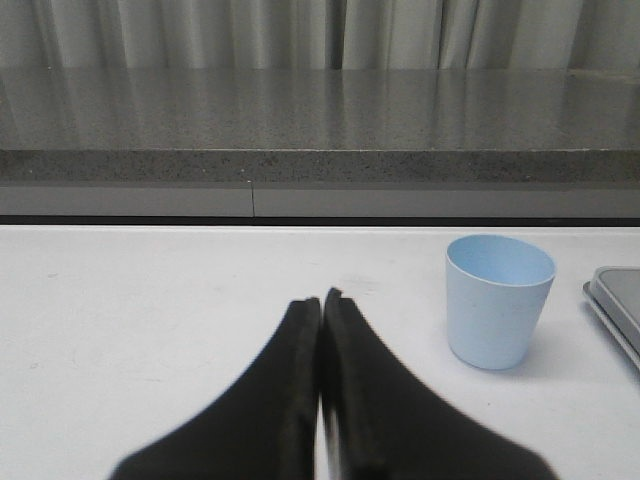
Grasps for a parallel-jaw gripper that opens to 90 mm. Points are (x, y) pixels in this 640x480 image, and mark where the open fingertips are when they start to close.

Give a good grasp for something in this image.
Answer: [[433, 278], [559, 304]]

